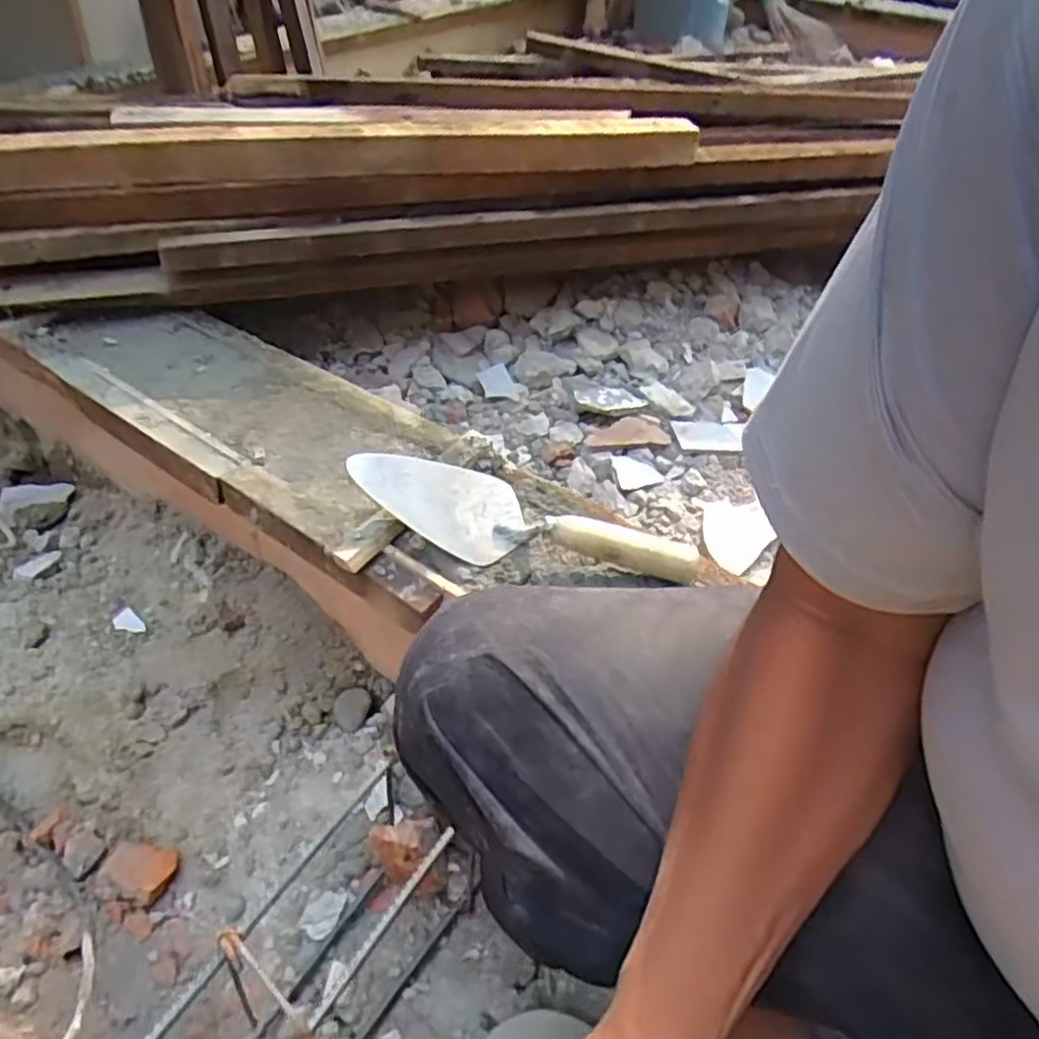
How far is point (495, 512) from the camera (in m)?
0.647
